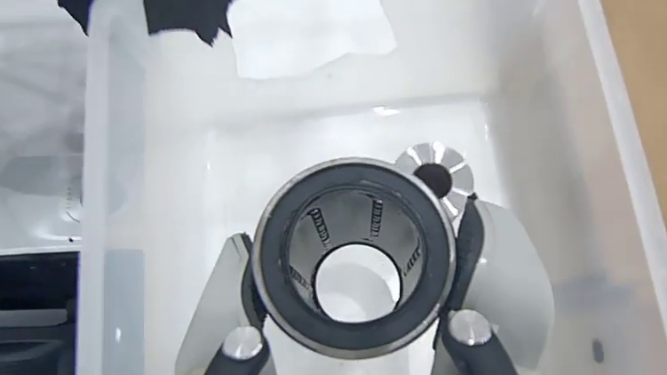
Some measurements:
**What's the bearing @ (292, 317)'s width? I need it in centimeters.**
around 5.1 cm

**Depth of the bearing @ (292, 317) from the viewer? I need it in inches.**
around 4.0 in

